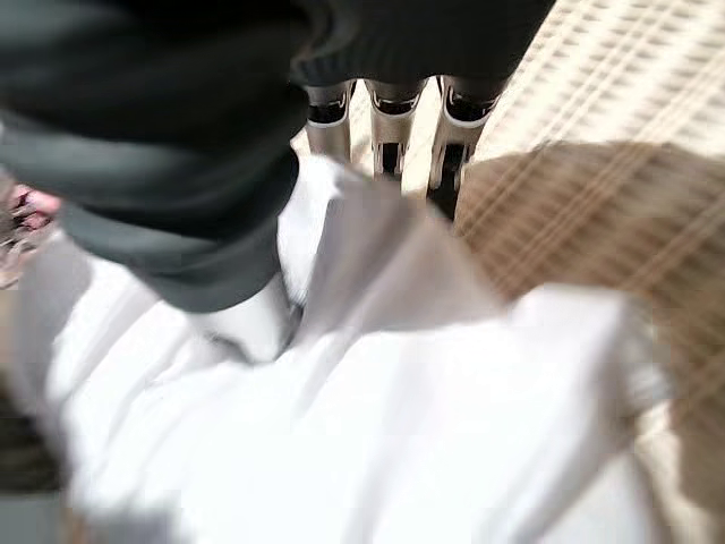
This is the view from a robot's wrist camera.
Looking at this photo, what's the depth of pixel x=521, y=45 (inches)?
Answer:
around 3.2 inches
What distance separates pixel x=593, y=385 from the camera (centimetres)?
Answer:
around 9.6 centimetres
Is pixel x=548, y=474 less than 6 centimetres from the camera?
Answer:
no
